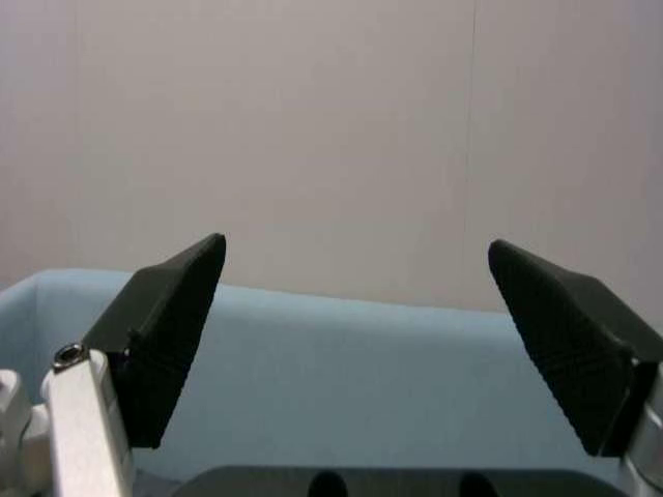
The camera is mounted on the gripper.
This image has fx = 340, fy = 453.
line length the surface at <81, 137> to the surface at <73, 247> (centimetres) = 26
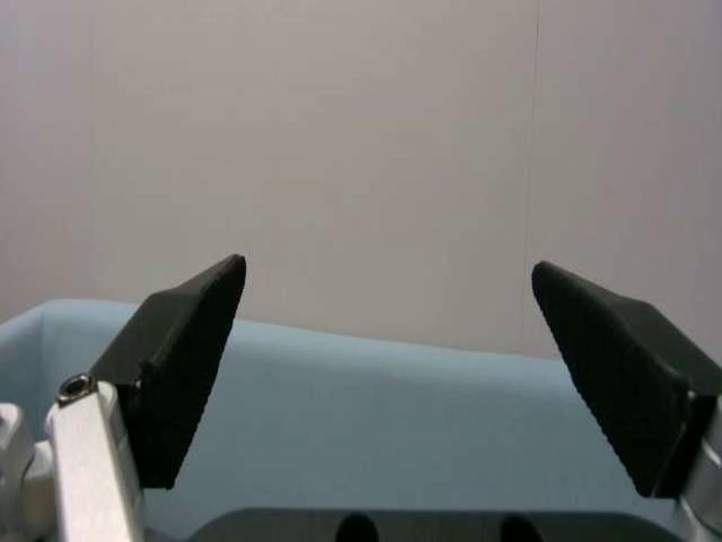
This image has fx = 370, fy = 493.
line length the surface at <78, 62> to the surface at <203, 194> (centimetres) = 46
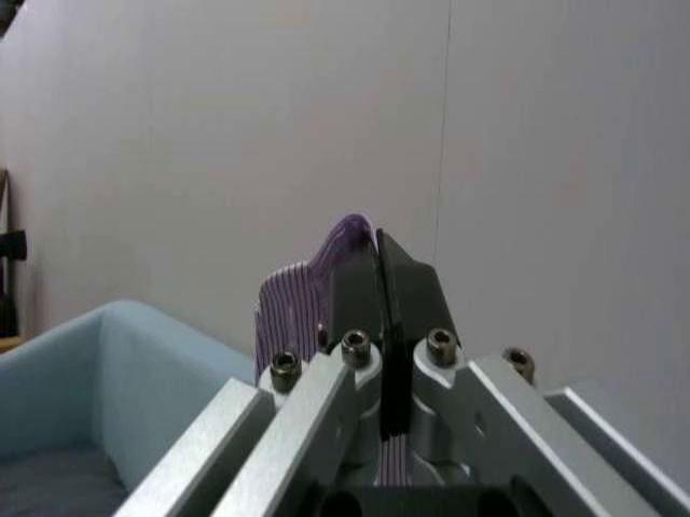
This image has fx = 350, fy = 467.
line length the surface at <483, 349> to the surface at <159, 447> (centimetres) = 89
